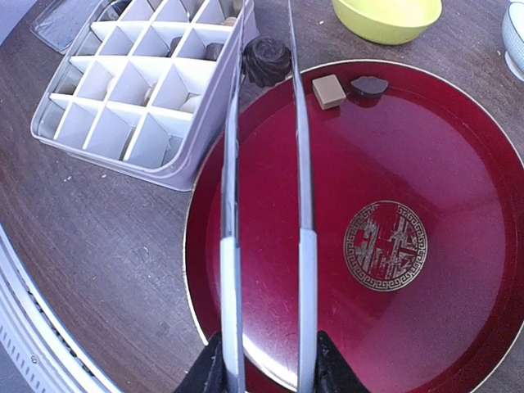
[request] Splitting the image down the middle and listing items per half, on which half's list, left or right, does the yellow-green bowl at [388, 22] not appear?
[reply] Left.
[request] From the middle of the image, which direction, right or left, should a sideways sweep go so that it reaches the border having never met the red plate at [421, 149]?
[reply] Left.
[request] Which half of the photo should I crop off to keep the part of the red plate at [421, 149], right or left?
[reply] Left.
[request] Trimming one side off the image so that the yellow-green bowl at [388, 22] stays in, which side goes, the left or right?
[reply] Left.
